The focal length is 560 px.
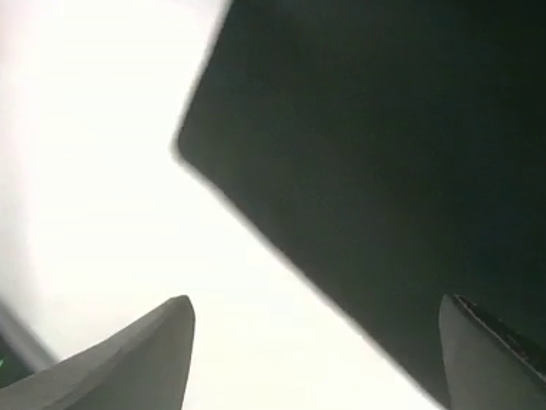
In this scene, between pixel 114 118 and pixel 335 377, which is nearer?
pixel 335 377

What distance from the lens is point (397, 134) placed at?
22.9 cm

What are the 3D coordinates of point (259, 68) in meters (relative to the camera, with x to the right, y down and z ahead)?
(-0.005, -0.066, 0.271)

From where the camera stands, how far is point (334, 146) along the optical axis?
25.2cm

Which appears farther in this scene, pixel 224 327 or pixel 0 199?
pixel 0 199

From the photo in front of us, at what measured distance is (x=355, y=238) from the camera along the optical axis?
0.847 feet

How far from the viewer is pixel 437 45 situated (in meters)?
0.208

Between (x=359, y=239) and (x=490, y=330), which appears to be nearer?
(x=490, y=330)

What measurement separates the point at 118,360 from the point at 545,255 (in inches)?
6.53

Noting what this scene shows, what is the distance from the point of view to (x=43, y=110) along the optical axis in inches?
16.57

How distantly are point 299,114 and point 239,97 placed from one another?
41 mm

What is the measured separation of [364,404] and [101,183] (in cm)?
23.4

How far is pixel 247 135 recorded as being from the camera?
0.288 m

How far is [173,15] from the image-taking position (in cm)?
31.1

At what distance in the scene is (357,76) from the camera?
9.25 inches

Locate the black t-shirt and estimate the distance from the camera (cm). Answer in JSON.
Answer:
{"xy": [503, 118], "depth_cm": 19.8}

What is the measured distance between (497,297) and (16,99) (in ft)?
1.248

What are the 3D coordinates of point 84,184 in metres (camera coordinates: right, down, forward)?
(-0.134, -0.015, 0.412)
